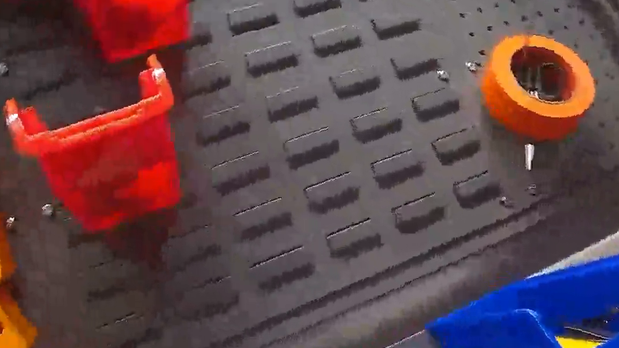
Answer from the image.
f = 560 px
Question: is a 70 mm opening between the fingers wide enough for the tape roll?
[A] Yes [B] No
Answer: B

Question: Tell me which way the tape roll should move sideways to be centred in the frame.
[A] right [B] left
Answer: B

